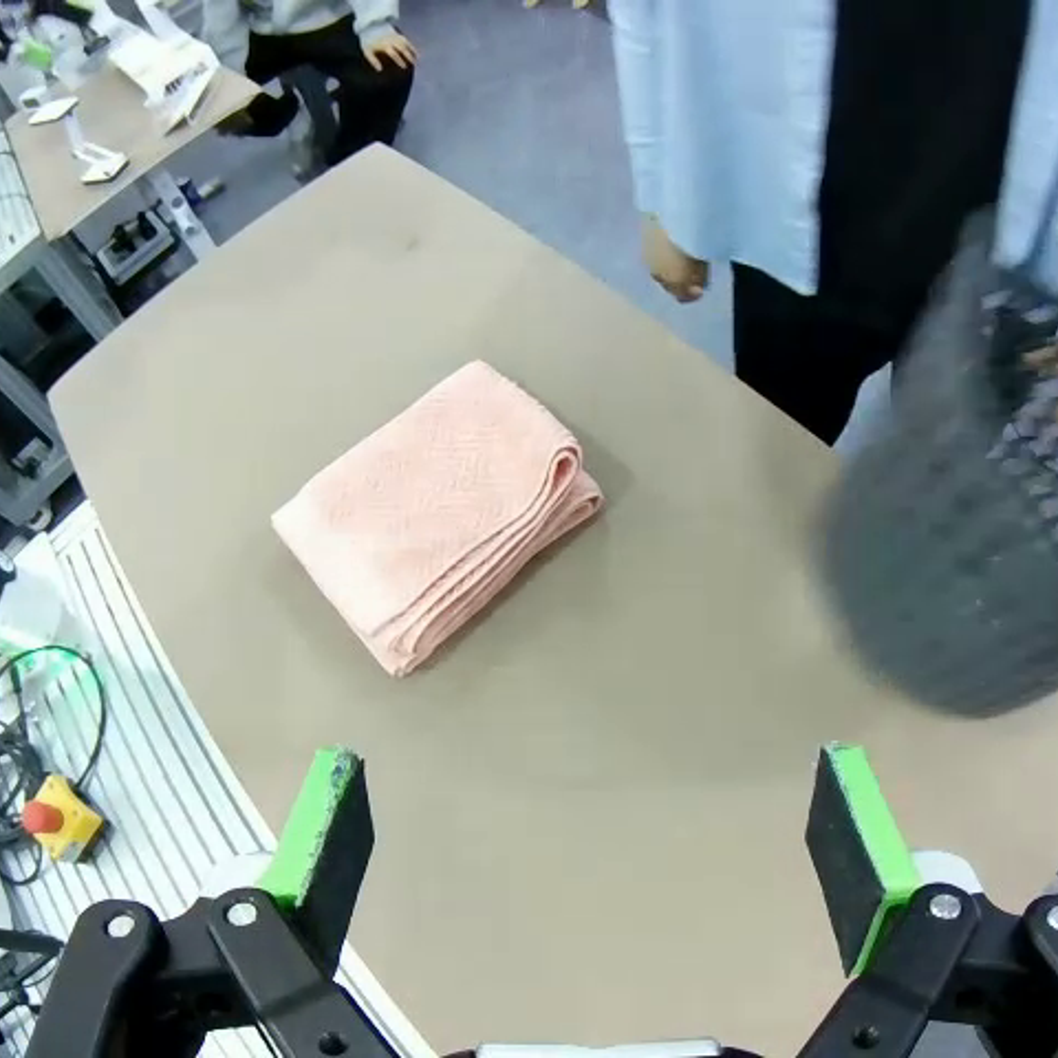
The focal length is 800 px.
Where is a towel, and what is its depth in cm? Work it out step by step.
Position in the image: (413, 530)
Edge pixels: (330, 601), (549, 413)
Size in the image = sqrt((549 - 330)**2 + (601 - 413)**2) = 289 px
Physical size ~ 24.7 cm
Distance from the camera = focal length * physical size / size in the image = 800 * 24.7 / 289 = 68.4 cm
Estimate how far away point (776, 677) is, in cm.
61.3
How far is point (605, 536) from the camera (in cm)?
69.4
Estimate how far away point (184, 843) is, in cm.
77.1
